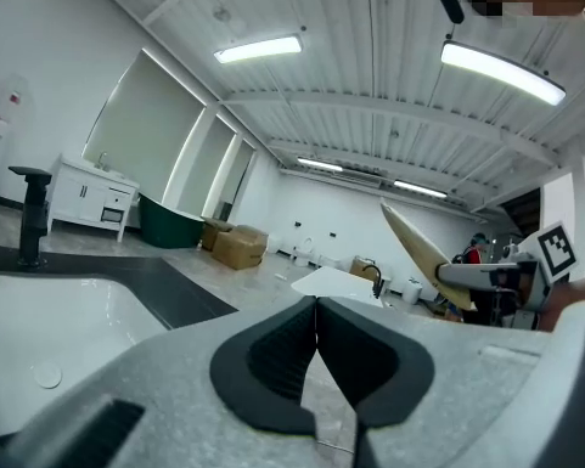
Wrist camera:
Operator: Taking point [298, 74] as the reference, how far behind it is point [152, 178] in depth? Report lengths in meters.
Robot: 0.72 m.
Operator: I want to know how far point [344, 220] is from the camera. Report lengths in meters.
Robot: 4.84 m.
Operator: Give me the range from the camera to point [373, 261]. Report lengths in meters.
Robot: 4.48 m.
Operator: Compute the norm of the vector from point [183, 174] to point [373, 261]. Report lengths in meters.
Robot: 4.71 m.
